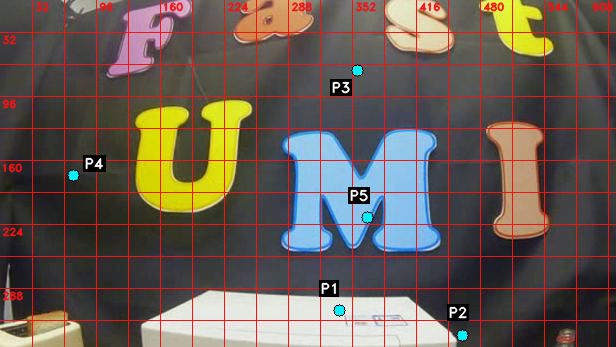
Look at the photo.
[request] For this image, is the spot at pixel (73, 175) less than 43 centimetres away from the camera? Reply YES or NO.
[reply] NO
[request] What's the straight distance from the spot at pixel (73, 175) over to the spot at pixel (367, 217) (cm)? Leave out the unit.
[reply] 78.5
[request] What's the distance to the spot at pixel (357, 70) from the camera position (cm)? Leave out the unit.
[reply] 86.0
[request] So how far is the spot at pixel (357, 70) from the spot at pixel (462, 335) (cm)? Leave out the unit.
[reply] 74.1
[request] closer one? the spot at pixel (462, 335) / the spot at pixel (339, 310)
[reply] spot at pixel (339, 310)
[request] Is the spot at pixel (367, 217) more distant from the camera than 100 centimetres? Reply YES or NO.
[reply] NO
